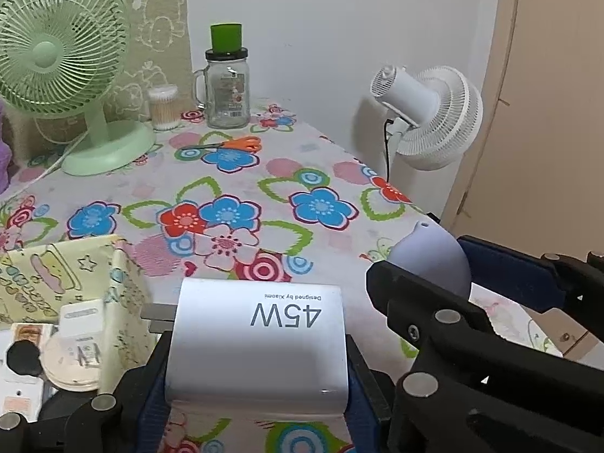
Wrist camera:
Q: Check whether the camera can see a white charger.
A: yes
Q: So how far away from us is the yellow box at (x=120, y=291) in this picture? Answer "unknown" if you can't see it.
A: 19.1 cm
